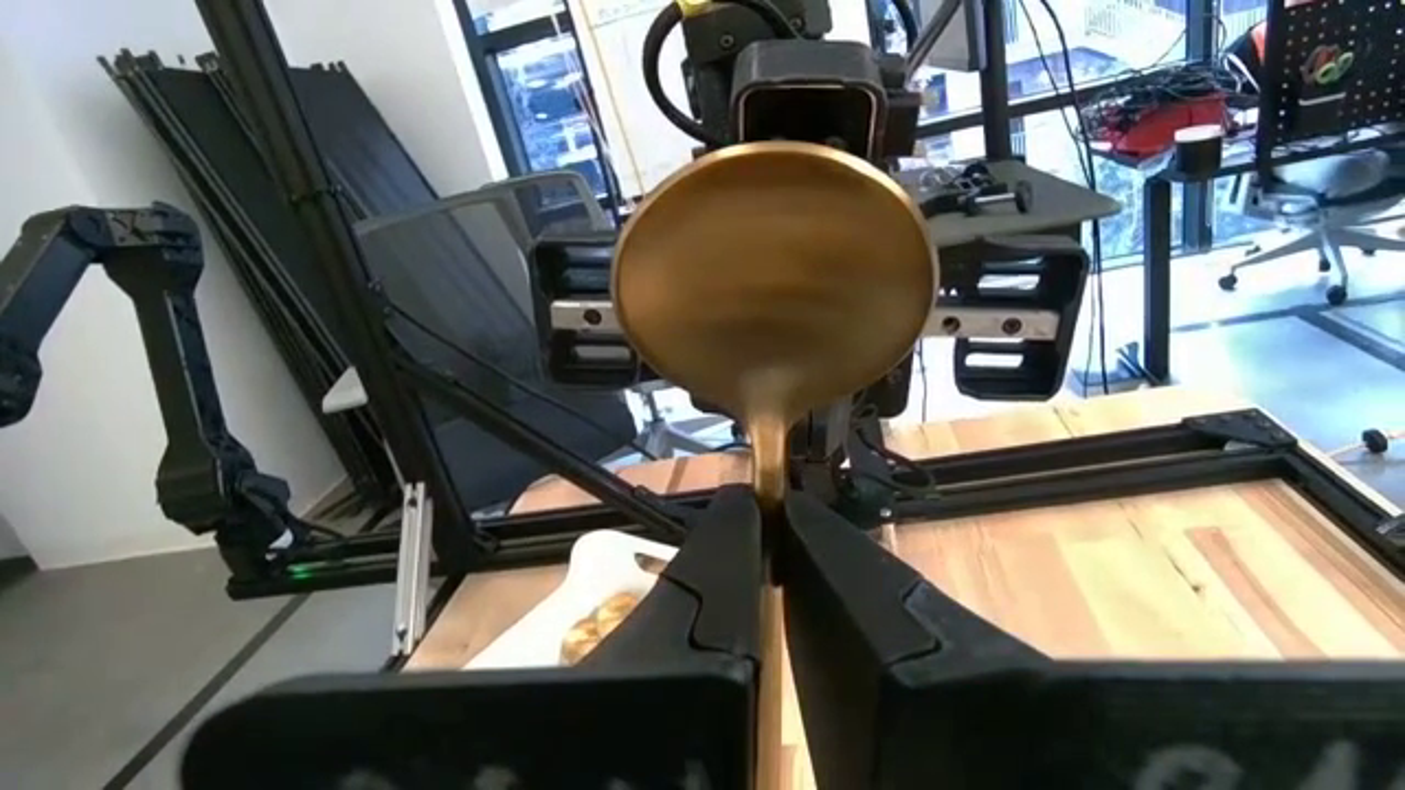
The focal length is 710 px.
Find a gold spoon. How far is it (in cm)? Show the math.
Position in the image: (769, 264)
Endpoints: (626, 229), (860, 389)
Size in pixels = sqrt((860 - 626)**2 + (389 - 229)**2) = 283 px
Actual size ~ 4.5 cm
Depth = focal length * actual size / size in pixels = 710 * 4.5 / 283 = 11.3 cm
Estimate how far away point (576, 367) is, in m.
0.265
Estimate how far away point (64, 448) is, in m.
2.681
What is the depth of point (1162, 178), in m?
2.057
